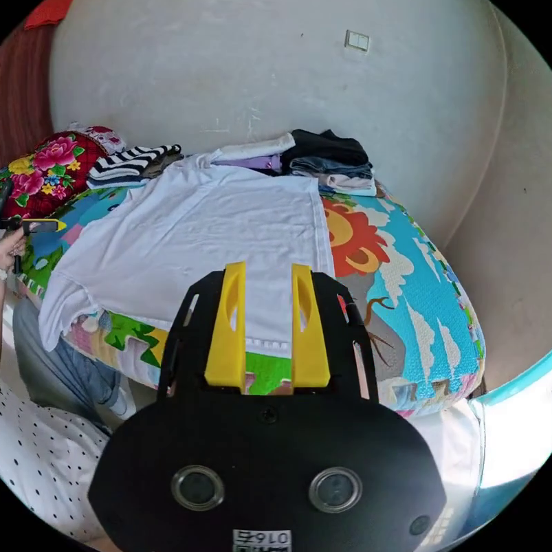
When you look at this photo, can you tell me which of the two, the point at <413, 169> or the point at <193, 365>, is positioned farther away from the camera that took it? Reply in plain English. The point at <413, 169> sits farther back.
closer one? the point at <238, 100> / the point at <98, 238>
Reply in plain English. That would be the point at <98, 238>.
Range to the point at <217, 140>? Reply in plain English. I'd say 891 mm.
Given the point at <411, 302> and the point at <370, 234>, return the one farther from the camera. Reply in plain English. The point at <370, 234>, I'd say.
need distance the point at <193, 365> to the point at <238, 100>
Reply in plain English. Estimated: 1153 mm.
